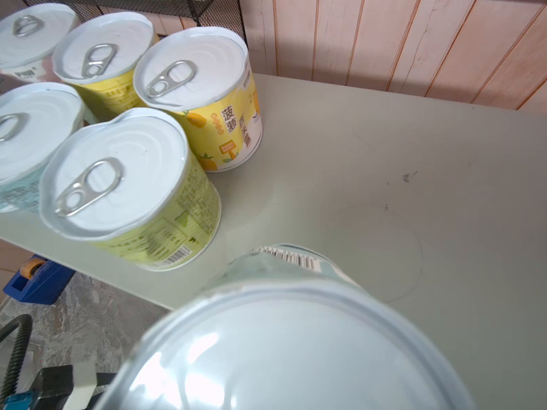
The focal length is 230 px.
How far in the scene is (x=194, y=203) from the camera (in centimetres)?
12.8

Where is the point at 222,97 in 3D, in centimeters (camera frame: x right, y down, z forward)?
(-3.0, -5.9, 13.3)

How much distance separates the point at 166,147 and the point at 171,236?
0.05 metres

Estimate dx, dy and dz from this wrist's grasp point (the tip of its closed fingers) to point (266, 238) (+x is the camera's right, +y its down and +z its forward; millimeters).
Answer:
(-5, -27, 62)

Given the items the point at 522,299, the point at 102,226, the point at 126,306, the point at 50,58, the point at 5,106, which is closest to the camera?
the point at 102,226

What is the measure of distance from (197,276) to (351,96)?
0.618 feet

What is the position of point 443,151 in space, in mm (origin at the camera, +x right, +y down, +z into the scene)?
(129, -38, 171)

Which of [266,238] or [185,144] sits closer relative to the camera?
[185,144]

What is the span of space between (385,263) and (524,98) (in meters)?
0.43

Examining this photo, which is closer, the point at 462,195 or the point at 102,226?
the point at 102,226

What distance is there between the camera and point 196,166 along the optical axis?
5.01 inches

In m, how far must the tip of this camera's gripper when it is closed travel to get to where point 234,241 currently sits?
0.07

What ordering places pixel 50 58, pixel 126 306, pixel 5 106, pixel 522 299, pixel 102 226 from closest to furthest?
pixel 102 226
pixel 522 299
pixel 5 106
pixel 50 58
pixel 126 306

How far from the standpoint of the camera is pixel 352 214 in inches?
6.23

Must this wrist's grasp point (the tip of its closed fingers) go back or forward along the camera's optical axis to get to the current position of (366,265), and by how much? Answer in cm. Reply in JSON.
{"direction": "forward", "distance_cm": 4.8}

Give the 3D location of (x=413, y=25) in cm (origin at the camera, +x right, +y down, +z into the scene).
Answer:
(20.9, -25.0, 33.3)

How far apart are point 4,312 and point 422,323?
0.80 metres

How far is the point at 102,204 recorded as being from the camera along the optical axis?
110mm

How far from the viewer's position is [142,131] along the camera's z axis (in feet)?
0.42

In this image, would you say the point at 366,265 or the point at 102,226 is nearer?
the point at 102,226

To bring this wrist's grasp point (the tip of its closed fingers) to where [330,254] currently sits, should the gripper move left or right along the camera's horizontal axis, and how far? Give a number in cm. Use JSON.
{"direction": "right", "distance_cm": 3.7}

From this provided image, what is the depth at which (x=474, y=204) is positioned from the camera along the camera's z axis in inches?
6.00

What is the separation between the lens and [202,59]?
0.15 meters

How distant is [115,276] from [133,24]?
177mm

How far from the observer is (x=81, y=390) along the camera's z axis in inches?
9.19

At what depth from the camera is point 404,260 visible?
5.61 inches

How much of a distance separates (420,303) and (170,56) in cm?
21.5
